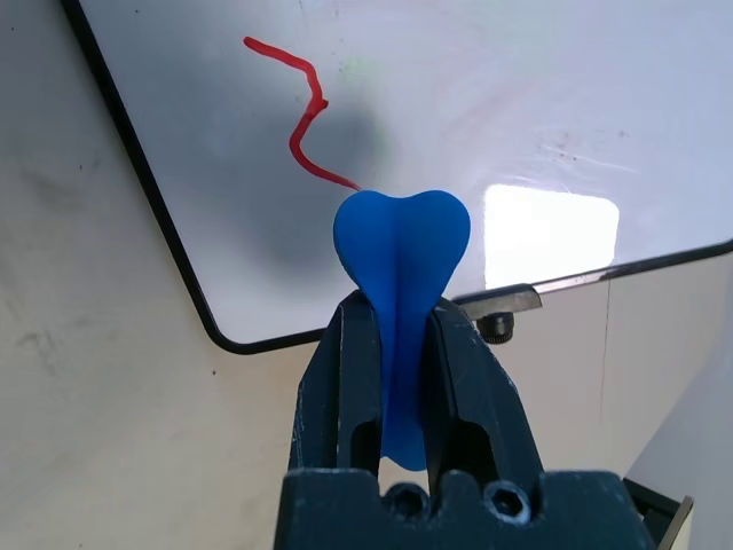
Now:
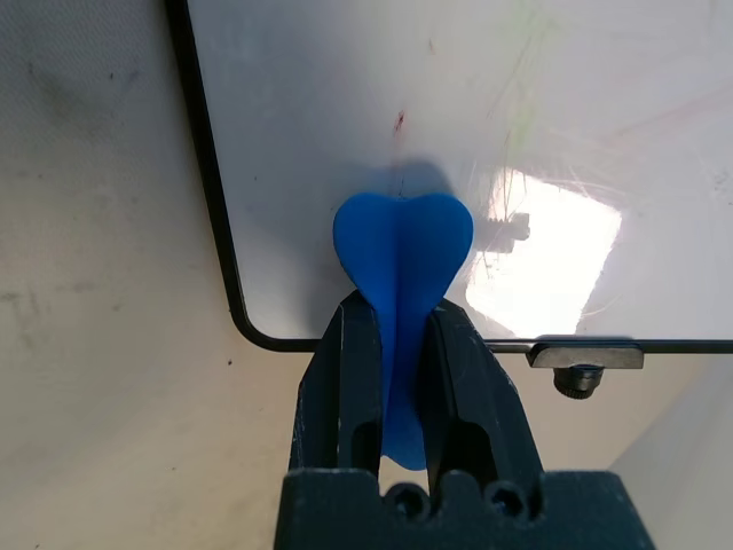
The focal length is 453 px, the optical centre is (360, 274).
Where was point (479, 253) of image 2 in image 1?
hidden
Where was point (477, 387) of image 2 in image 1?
on the gripper
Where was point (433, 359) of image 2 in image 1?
on the gripper
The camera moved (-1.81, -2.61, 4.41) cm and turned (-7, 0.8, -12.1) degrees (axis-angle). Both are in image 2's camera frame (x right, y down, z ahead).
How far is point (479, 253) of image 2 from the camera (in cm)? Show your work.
Match in image 1: hidden, so can't triangulate
Estimated depth ≈ 12.8 cm
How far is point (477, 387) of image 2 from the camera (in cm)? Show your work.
Match in image 1: it moves with the camera, so can't triangulate
Estimated depth ≈ 8.5 cm
